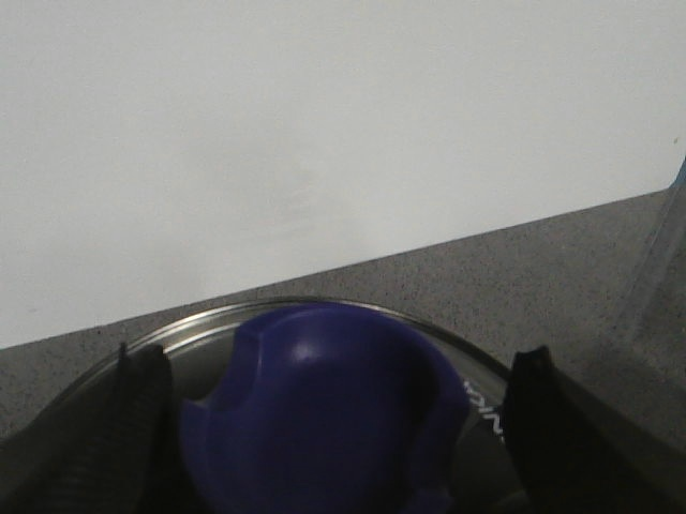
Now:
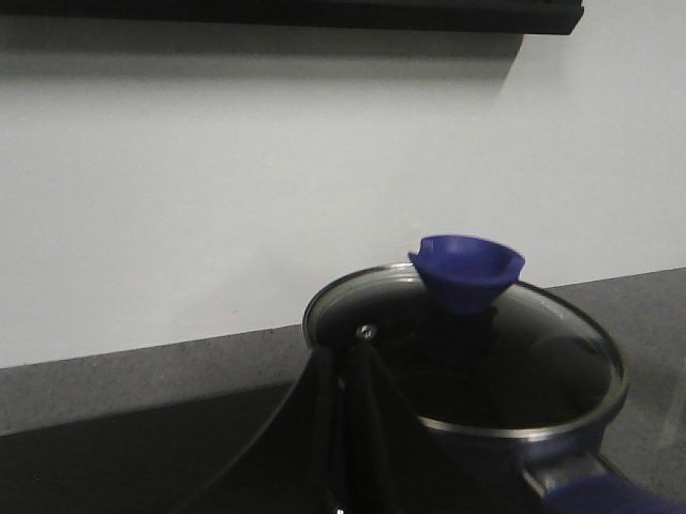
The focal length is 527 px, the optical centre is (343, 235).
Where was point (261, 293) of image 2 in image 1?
[72, 282]
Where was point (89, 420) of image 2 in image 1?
out of view
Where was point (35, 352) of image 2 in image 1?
out of view
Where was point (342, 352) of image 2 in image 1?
on the gripper
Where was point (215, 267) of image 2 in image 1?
out of view
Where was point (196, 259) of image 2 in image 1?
out of view
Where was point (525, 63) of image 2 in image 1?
out of view
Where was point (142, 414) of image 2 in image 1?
out of view
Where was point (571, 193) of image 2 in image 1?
[518, 114]
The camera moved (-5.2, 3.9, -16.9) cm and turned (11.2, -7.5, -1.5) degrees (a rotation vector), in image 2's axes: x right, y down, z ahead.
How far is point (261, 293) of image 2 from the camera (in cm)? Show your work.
Match in image 1: (72, 282)
Lens distortion: small
Corrected for the turn = (72, 282) rotated by (-11.2, 7.5, 1.5) degrees = (144, 377)
Parallax in x = 144 - 261 = -117 px
Pixels from centre = 144 - 343 = -199 px
Depth = (focal length * move right - pixels from centre * move ahead) / parallax = (527 * (-5.2) - (-199) * (-16.9)) / (-117) = (-2740.4 - 3363.1) / (-117) = -6103.5 / (-117) = 52.2 cm
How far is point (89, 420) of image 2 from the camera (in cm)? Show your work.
Match in image 1: out of view, so can't triangulate
Depth ~ 41.9 cm
